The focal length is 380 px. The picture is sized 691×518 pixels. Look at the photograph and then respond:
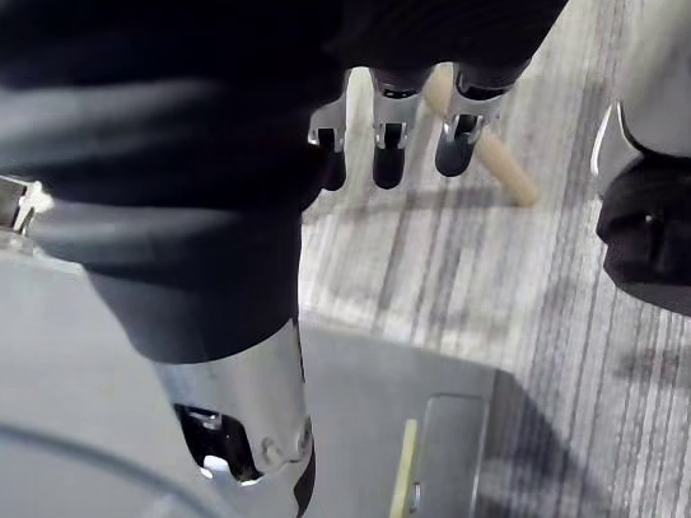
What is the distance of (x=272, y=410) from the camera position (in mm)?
70

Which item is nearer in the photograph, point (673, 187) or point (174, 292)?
point (174, 292)

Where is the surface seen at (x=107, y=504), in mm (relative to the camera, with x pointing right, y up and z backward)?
(-94, -97, -147)

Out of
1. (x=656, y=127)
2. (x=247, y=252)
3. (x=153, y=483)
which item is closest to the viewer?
(x=247, y=252)

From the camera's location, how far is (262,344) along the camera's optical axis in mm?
63

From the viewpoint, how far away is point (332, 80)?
5.1cm

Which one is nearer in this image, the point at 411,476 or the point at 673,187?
the point at 673,187

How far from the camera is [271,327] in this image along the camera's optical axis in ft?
0.21

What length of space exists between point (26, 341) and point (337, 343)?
0.16 m

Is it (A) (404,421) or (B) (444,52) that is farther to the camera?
(A) (404,421)

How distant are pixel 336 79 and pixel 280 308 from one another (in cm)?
3.5

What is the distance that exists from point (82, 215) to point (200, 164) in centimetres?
1.8

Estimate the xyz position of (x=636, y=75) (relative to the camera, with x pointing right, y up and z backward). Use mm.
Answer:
(74, 47, -99)

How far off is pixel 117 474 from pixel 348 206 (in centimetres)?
56.5

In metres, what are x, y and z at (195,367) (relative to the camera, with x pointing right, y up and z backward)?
(-0.024, -0.018, -0.062)

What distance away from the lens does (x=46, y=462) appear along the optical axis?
5.54 inches

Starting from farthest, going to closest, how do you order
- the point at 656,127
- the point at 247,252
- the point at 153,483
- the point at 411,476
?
the point at 411,476 > the point at 153,483 > the point at 656,127 > the point at 247,252

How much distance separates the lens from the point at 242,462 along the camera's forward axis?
73mm

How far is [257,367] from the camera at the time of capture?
0.07 meters

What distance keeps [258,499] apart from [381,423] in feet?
0.66

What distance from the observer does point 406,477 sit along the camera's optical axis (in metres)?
0.28

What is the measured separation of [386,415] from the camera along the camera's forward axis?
0.889 ft

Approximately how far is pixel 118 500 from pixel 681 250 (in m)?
0.21
